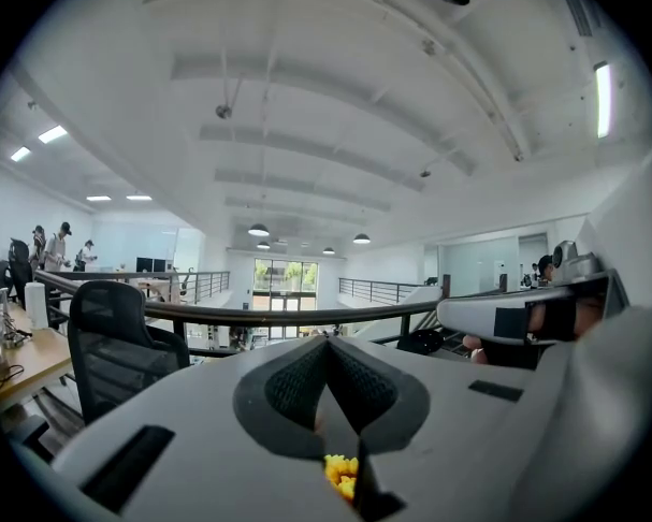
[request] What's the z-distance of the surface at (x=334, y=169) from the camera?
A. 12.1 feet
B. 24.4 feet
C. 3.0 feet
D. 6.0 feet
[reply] A. 12.1 feet
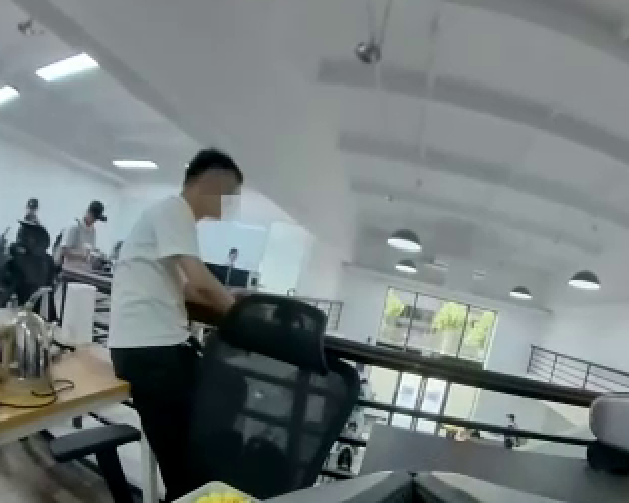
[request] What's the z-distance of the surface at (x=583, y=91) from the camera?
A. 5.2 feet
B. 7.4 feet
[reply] B. 7.4 feet
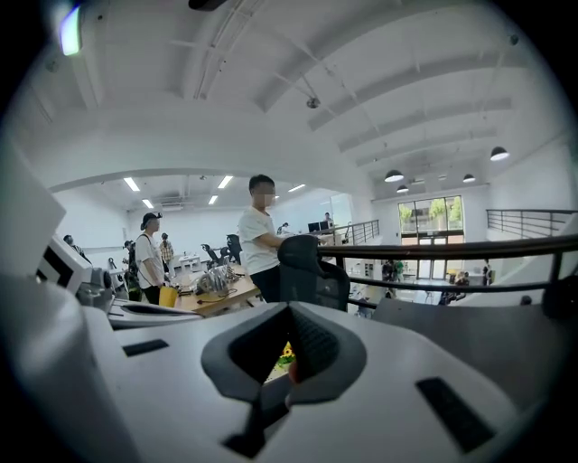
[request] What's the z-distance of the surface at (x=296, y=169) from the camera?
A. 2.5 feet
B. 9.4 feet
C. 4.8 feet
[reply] B. 9.4 feet
